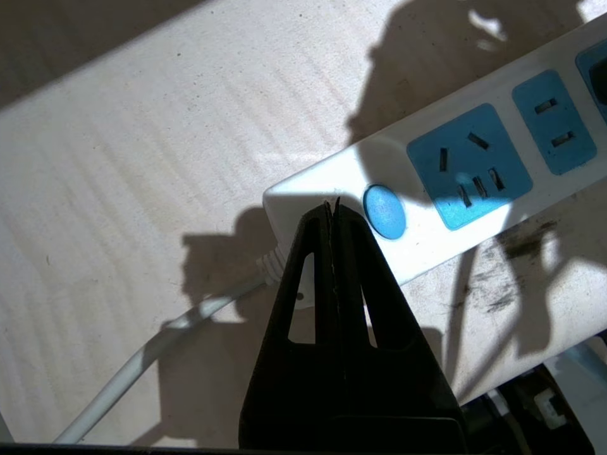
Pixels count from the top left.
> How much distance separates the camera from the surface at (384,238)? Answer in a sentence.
The photo places the surface at (384,238) at a depth of 16.3 cm.
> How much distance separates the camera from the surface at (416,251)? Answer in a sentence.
The photo places the surface at (416,251) at a depth of 16.5 cm.
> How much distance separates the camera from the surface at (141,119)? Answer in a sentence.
The photo places the surface at (141,119) at a depth of 20.9 cm.
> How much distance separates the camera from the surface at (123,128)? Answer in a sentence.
The photo places the surface at (123,128) at a depth of 21.0 cm.
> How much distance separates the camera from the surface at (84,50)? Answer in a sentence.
The photo places the surface at (84,50) at a depth of 20.9 cm.
